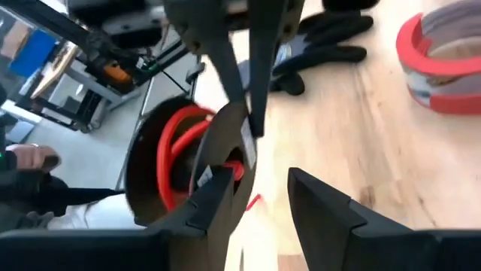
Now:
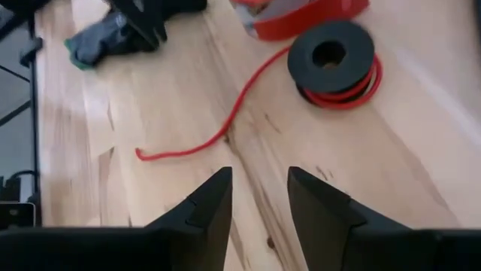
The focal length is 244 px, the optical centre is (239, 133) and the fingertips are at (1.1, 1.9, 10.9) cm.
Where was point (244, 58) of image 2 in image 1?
[402, 124]
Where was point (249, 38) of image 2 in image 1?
[414, 103]
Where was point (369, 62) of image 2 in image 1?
out of view
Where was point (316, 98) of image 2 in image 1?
out of view
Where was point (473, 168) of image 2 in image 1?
out of view
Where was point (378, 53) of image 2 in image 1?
out of view
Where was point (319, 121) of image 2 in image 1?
out of view
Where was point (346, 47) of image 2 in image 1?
out of view
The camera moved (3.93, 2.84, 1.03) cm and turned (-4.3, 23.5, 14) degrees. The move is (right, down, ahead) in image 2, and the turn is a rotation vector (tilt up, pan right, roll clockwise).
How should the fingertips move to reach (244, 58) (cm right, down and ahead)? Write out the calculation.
Match in image 1: (402, 124)
Lens distortion: small
Without the rotation = (402, 124) rotated by (4.3, -23.5, -14) degrees = (277, 86)
Shift in x = 277 - 244 = 33 px
Pixels from centre = 277 - 239 = 38 px
Depth = (focal length · move right - pixels from centre · move ahead) / shift = (244 · 3.93 - 38 · 1.03) / 33 = (958.92 - 39.14) / 33 = 919.78 / 33 = 27.9 cm
Right of the camera = (x - centre x) · depth / focal length = (244 - 239) · 27.9 / 244 = 0.6 cm
Down from the camera = (y - centre y) · depth / focal length = (58 - 133) · 27.9 / 244 = -8.6 cm
From the fingertips = (right, down, depth) - fingertips = (0.6, -8.6, 27.9) - (1.1, 1.9, 10.9) = (-0.5, -10.5, 17.0) cm
Between the fingers? no
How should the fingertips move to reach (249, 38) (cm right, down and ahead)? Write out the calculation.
Match in image 1: (414, 103)
Lens distortion: small
Without the rotation = (414, 103) rotated by (4.3, -23.5, -14) degrees = (282, 66)
Shift in x = 282 - 249 = 33 px
Pixels from centre = 282 - 239 = 43 px
Depth = (focal length · move right - pixels from centre · move ahead) / shift = (244 · 3.93 - 43 · 1.03) / 33 = (958.92 - 44.29) / 33 = 914.63 / 33 = 27.7 cm
Right of the camera = (x - centre x) · depth / focal length = (249 - 239) · 27.7 / 244 = 1.1 cm
Down from the camera = (y - centre y) · depth / focal length = (38 - 133) · 27.7 / 244 = -10.8 cm
From the fingertips = (right, down, depth) - fingertips = (1.1, -10.8, 27.7) - (1.1, 1.9, 10.9) = (0.0, -12.7, 16.8) cm
Between the fingers? no
